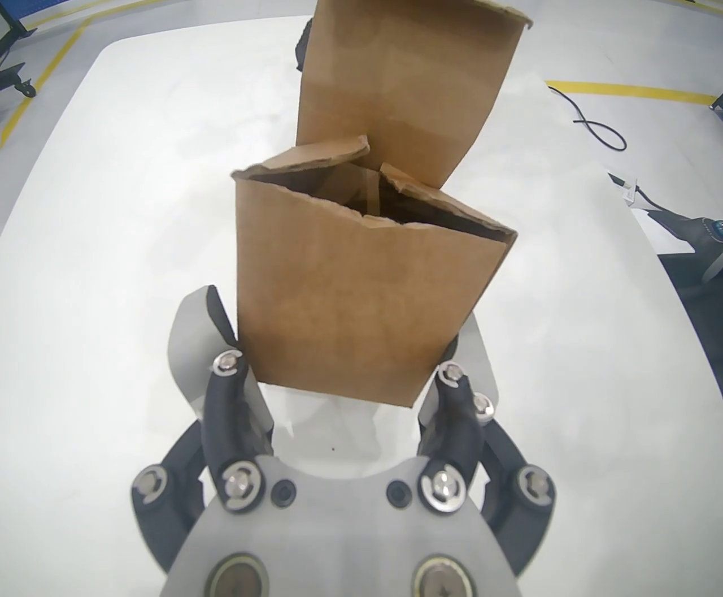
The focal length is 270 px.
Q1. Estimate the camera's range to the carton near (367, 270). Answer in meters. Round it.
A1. Approximately 0.09 m.

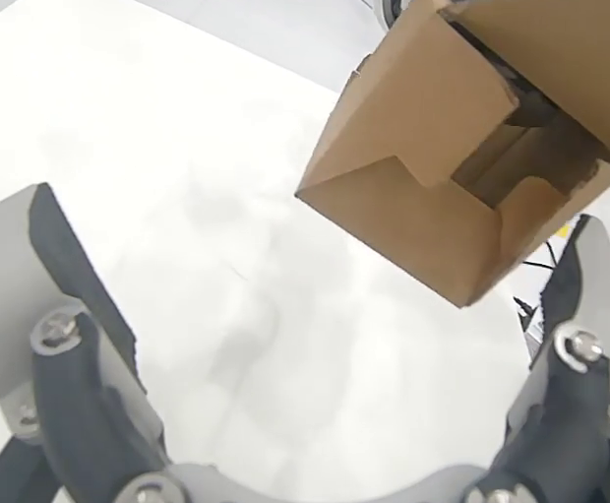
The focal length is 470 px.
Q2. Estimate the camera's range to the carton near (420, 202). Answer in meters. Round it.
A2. Approximately 0.16 m.

